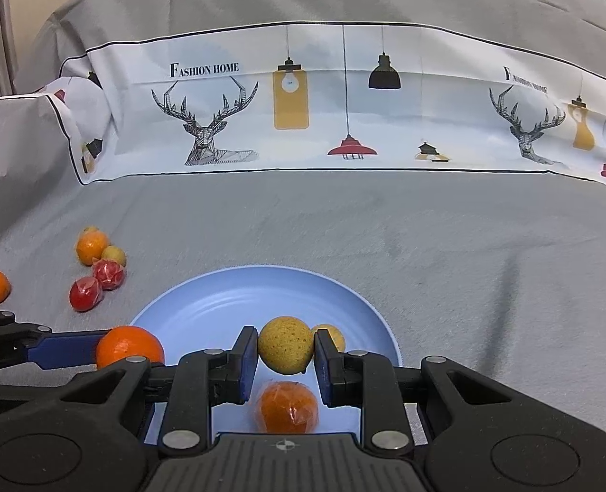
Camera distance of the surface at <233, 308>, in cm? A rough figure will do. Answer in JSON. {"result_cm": 29}
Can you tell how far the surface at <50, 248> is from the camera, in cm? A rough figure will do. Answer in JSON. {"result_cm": 37}
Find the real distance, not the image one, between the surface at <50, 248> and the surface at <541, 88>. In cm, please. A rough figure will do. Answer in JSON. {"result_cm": 87}
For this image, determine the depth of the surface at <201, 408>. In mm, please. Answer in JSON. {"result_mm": 67}
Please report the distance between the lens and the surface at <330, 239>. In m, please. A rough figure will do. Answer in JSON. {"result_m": 0.38}
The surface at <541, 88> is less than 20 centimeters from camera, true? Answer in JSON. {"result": false}
